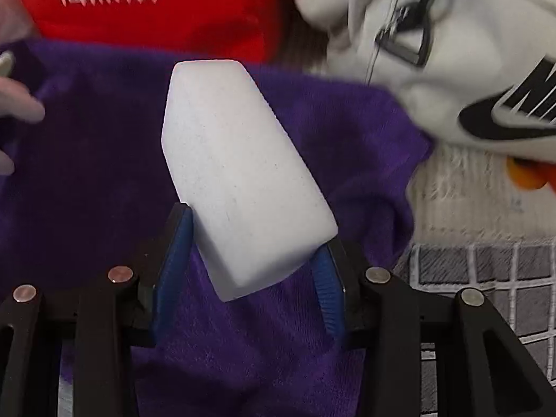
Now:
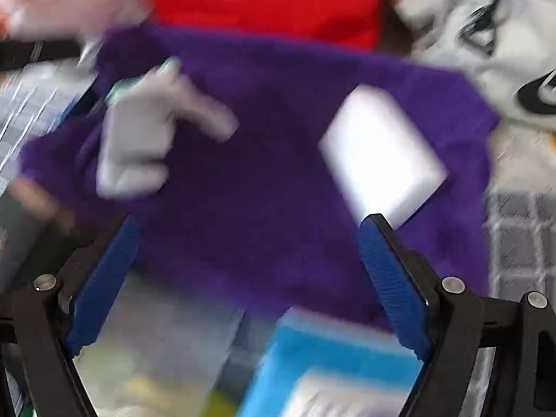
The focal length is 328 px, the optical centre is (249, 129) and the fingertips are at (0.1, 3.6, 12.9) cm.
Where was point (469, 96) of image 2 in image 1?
[392, 117]
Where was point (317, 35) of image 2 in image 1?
[192, 44]
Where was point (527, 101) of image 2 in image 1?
[474, 124]
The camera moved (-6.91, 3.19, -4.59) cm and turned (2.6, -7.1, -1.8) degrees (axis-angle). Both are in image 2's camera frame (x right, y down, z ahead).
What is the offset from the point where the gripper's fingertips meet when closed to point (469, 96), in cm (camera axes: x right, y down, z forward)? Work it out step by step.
In image 1: (392, 117)
Lens distortion: too large to triangulate
Estimated depth ≈ 21.0 cm
Right of the camera ≈ 16.9 cm
Down from the camera ≈ -2.5 cm
Offset = (right, down, depth) − fingertips = (16.9, -2.5, 21.0) − (0.1, 3.6, 12.9) = (16.8, -6.1, 8.1) cm
If I closed now, would that point be between the fingertips? no
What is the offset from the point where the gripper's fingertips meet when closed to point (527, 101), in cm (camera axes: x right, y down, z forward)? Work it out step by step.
In image 1: (474, 124)
Lens distortion: too large to triangulate
Estimated depth ≈ 20.2 cm
Right of the camera ≈ 23.4 cm
Down from the camera ≈ -2.4 cm
Offset = (right, down, depth) − fingertips = (23.4, -2.4, 20.2) − (0.1, 3.6, 12.9) = (23.3, -6.0, 7.3) cm
If I closed now, would that point be between the fingertips? no
